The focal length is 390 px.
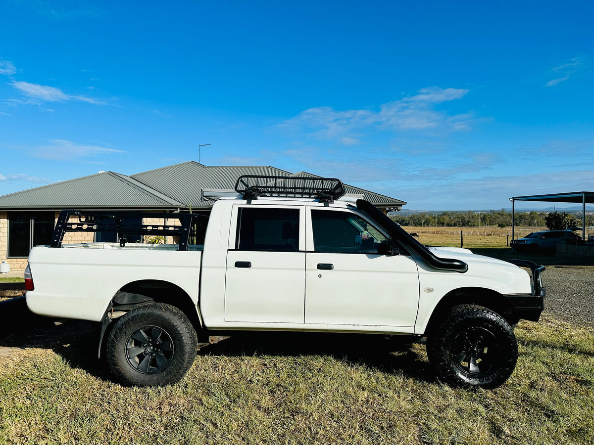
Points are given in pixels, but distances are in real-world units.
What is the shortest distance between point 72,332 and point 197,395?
315 cm

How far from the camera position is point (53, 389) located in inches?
152

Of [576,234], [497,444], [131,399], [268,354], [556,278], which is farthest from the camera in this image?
[576,234]

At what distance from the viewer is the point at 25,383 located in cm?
396

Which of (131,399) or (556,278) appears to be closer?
(131,399)

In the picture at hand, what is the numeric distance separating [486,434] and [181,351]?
9.24 ft

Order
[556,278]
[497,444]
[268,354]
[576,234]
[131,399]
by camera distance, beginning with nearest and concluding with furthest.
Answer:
[497,444] → [131,399] → [268,354] → [556,278] → [576,234]

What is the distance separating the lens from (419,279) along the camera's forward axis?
3998 mm

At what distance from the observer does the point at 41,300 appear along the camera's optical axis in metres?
4.04

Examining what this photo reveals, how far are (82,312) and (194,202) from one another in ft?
46.4

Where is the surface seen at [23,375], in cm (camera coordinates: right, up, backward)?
(-287, -161, -414)

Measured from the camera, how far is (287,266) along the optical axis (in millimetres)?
3990

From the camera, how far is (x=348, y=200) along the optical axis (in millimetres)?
4641

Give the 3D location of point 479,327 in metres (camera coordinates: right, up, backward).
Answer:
(1.83, -1.06, -3.96)

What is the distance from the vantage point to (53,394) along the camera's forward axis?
376cm

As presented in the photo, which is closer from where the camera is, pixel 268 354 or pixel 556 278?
pixel 268 354

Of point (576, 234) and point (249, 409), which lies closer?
point (249, 409)

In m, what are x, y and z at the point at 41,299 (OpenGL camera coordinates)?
(-2.62, -0.79, -4.04)

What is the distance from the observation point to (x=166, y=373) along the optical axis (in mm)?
3926

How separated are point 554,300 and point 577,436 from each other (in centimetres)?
677

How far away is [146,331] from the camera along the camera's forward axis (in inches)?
158

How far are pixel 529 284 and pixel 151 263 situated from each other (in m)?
3.91

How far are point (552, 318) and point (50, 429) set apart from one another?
25.2 ft
